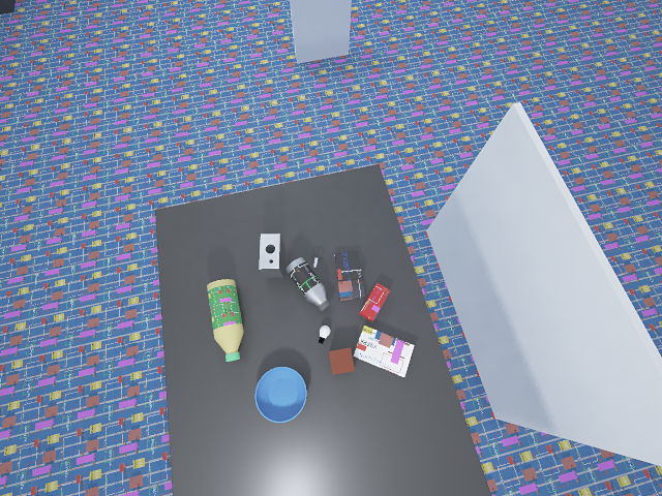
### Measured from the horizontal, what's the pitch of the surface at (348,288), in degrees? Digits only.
0

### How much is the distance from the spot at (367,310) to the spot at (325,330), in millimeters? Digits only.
110

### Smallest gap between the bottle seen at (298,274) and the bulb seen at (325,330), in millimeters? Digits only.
32

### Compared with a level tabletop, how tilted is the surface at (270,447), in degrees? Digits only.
0

